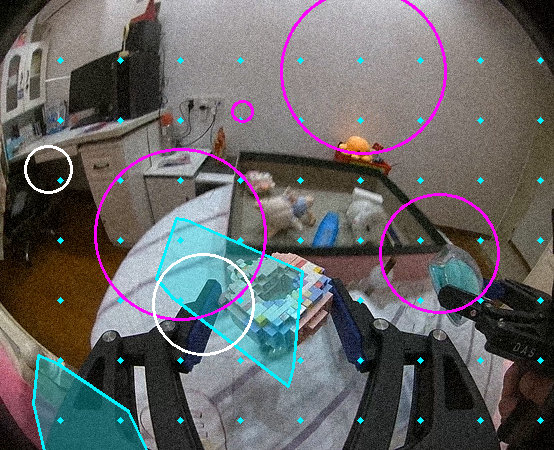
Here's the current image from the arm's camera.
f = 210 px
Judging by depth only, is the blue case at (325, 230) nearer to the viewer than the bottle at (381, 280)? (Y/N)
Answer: N
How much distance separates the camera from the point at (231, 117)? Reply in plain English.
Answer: Depth: 45.6 inches.
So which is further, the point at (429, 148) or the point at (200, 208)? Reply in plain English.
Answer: The point at (429, 148) is the more distant one.
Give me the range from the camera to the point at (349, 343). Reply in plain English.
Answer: Estimated at 2.9 inches.
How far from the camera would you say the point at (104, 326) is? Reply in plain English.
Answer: Maybe 5.4 inches.
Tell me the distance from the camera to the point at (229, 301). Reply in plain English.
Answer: About 4.1 inches.
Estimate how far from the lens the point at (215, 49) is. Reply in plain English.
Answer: Maybe 34.4 inches.
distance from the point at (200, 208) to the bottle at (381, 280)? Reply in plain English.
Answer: Straight line: 10.0 inches.
